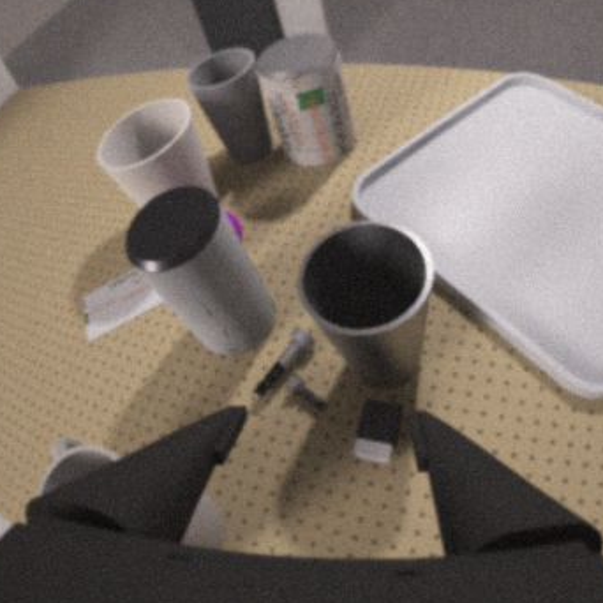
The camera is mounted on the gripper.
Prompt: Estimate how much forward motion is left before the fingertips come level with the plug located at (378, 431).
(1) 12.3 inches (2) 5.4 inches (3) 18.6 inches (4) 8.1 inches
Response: 2

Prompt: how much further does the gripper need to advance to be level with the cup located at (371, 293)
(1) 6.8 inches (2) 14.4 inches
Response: 1

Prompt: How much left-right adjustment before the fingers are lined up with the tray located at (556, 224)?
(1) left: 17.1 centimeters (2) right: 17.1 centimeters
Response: 2

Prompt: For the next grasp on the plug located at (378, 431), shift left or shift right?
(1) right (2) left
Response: 1

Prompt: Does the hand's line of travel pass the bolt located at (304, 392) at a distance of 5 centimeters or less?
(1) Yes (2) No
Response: 2

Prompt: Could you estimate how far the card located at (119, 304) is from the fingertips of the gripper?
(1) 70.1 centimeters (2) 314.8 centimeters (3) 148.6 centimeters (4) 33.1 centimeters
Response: 4

